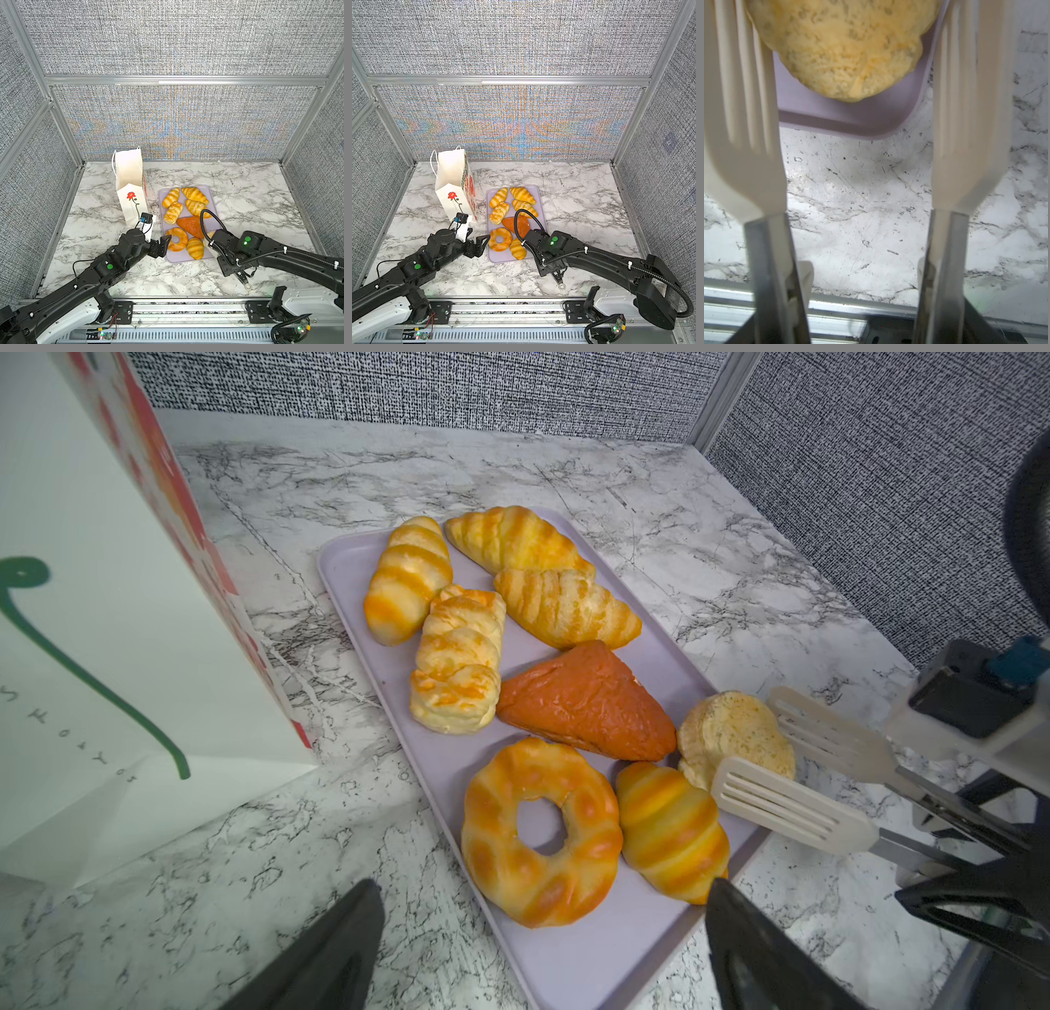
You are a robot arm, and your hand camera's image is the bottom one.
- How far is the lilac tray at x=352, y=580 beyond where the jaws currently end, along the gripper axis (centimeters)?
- 25.5 cm.
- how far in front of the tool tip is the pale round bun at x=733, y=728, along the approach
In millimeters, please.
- 168 mm.
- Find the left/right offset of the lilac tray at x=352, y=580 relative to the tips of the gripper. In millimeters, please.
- 156 mm to the left.
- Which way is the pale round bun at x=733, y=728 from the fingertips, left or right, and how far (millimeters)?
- 145 mm to the right.
